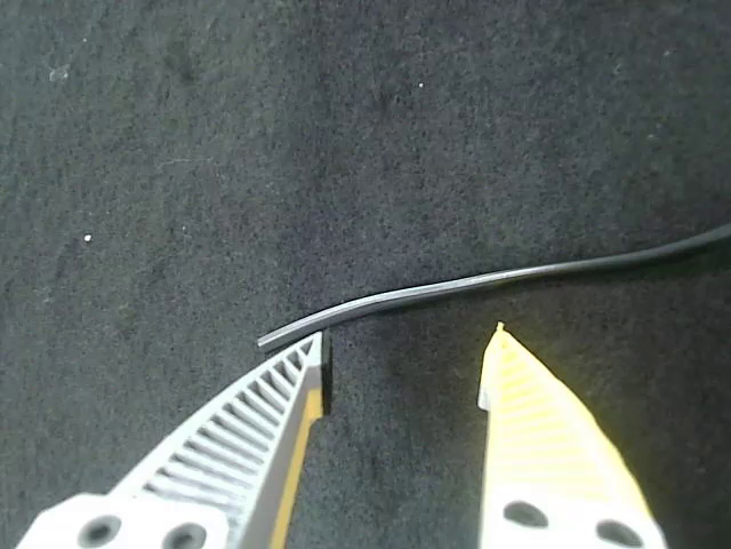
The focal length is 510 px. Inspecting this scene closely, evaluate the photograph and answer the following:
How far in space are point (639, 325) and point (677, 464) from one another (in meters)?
0.038

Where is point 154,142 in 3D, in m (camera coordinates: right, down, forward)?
(-0.091, -0.056, 0.223)

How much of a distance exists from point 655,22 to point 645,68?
0.046 feet

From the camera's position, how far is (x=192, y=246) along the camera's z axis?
21.0 cm

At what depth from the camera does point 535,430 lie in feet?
0.316

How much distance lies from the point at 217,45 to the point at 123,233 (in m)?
0.089

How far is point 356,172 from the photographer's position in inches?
7.24

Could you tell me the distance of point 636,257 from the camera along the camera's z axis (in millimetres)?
147

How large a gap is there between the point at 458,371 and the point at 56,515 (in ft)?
0.380

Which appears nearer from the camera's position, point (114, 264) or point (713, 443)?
point (713, 443)

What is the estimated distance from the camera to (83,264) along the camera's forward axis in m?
0.234

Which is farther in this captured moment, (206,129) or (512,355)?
(206,129)

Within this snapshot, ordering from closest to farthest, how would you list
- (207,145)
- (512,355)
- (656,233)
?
(512,355) → (656,233) → (207,145)

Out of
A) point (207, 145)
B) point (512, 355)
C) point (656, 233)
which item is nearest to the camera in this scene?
point (512, 355)

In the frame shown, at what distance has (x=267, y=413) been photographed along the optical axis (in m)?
0.104

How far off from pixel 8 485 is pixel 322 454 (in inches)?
6.77

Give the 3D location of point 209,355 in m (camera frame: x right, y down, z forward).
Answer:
(-0.061, 0.032, 0.202)

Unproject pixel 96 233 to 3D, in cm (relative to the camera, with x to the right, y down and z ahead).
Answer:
(-12.1, -1.7, 23.2)

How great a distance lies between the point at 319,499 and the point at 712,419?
0.123 metres

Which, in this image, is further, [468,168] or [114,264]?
[114,264]

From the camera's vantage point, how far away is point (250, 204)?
0.657 feet

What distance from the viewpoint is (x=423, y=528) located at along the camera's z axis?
0.165 m

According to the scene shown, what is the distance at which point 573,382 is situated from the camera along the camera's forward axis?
15.1 centimetres
